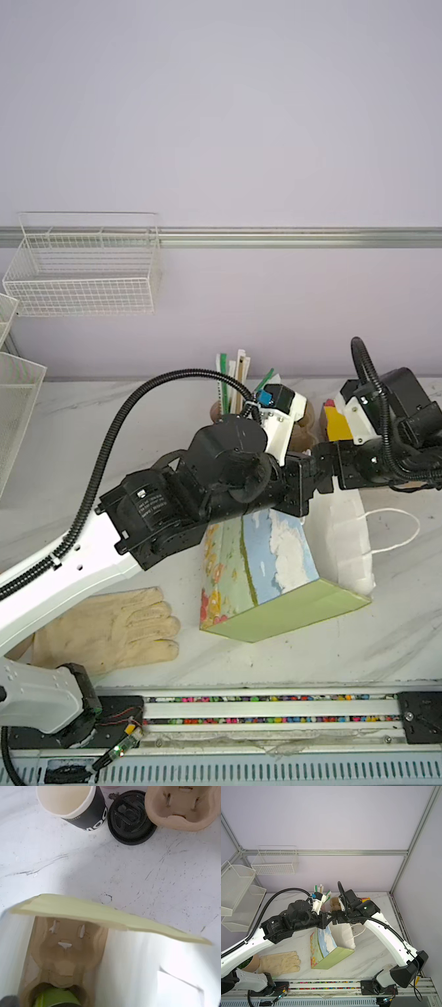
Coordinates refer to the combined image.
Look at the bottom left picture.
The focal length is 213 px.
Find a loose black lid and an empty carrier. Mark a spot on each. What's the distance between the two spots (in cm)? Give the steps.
Loose black lid: pixel (130, 818), depth ~ 36.0 cm
Empty carrier: pixel (188, 788), depth ~ 34.2 cm
Difference across the image ~ 10.0 cm
Depth difference = 36.0 - 34.2 = 1.8 cm
Straight-line distance = sqrt(difference across the image**2 + depth difference**2) = sqrt(10.0**2 + 1.8**2) = 10.2 cm
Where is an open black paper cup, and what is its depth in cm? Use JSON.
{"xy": [70, 788], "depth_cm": 33.6}
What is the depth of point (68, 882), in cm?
39.6
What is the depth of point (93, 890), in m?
0.38
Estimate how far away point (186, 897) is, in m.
0.34
